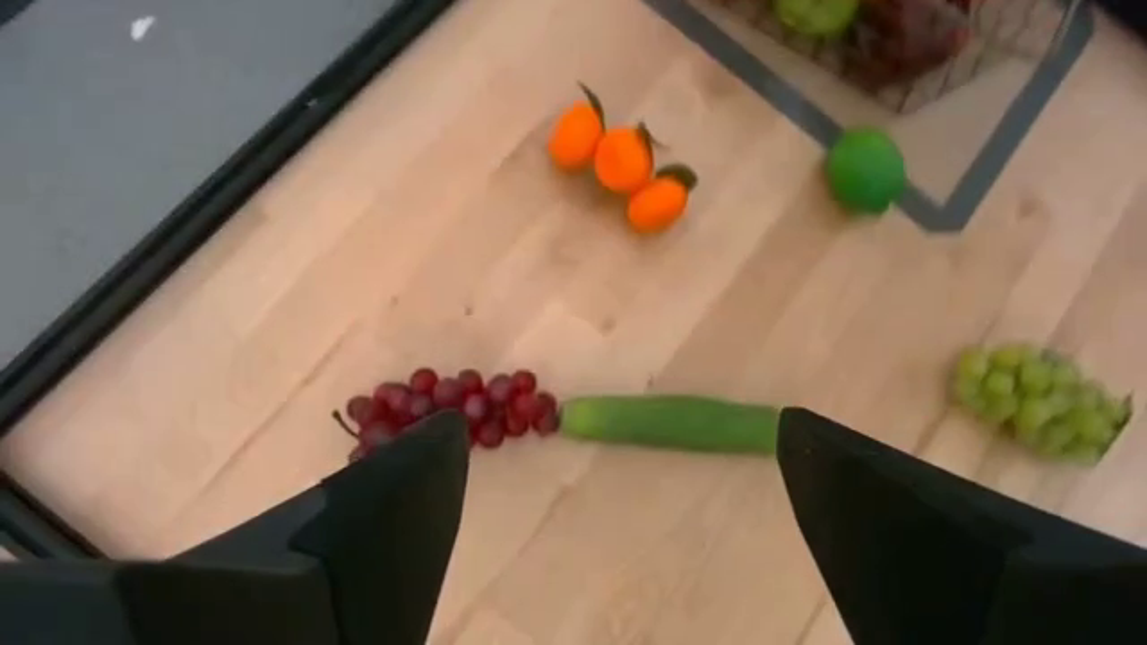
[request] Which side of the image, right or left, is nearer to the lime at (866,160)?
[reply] right
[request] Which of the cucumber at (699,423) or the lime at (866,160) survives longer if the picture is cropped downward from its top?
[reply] the cucumber
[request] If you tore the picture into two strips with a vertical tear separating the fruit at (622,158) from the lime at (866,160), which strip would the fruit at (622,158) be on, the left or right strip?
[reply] left
